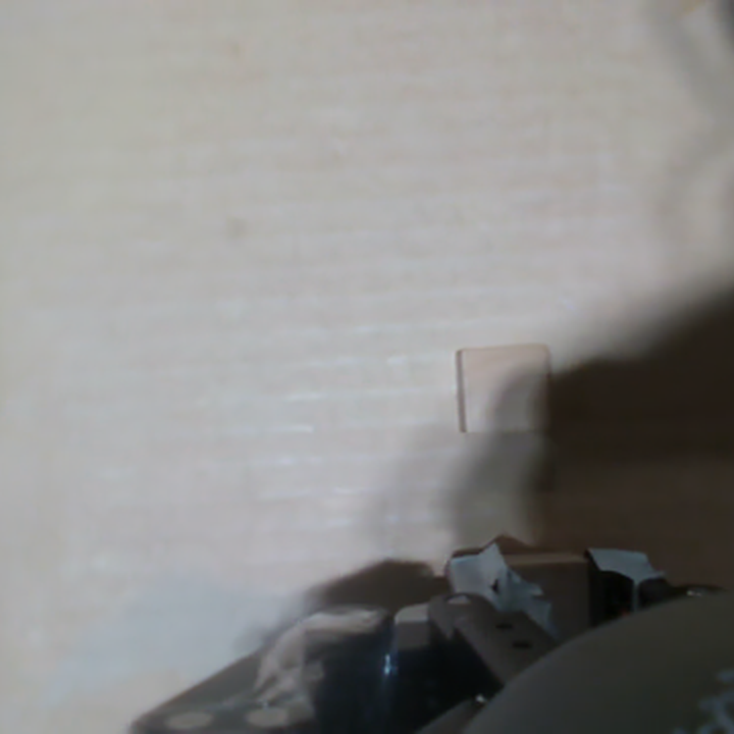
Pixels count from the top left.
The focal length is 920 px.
the small pale block real width ... 2cm
